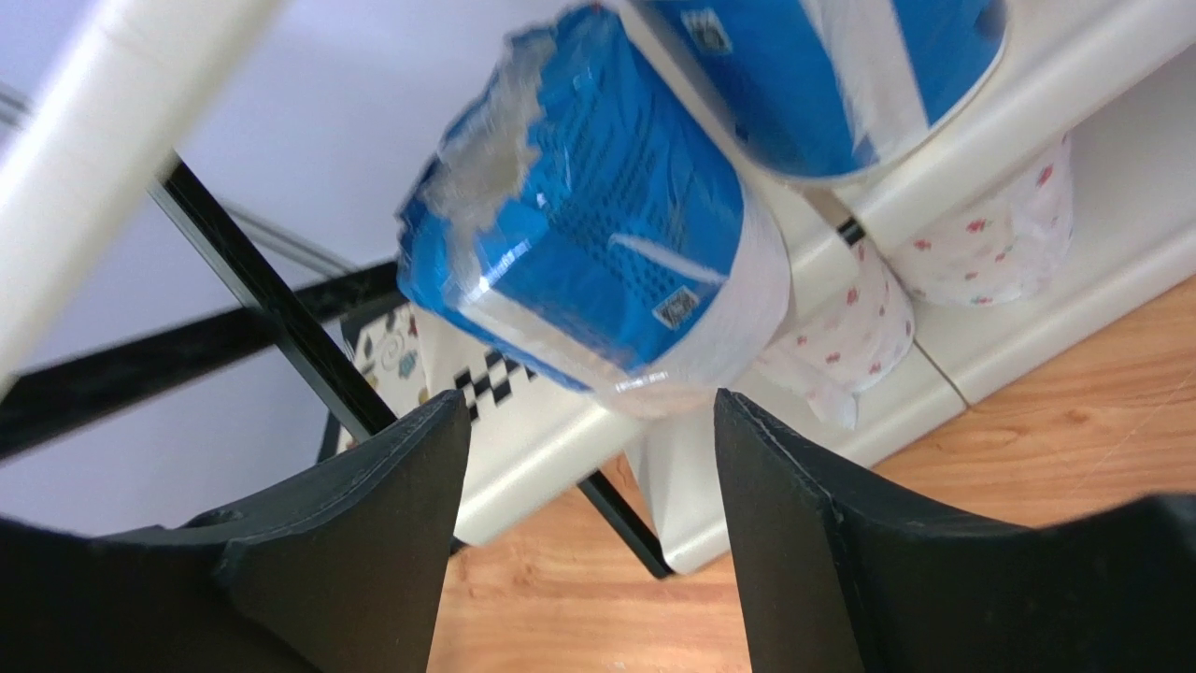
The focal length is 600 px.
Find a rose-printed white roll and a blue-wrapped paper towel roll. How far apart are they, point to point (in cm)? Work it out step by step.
Rose-printed white roll: pixel (982, 258), depth ~ 32.2 cm
Blue-wrapped paper towel roll: pixel (591, 244), depth ~ 19.3 cm
Gap in the image plane ~ 21.1 cm
Depth gap = 32.2 - 19.3 = 12.9 cm
Distance = sqrt(gap in the image plane**2 + depth gap**2) = sqrt(21.1**2 + 12.9**2) = 24.7 cm
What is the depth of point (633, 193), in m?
0.20
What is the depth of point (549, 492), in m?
0.28
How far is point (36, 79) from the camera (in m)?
0.65
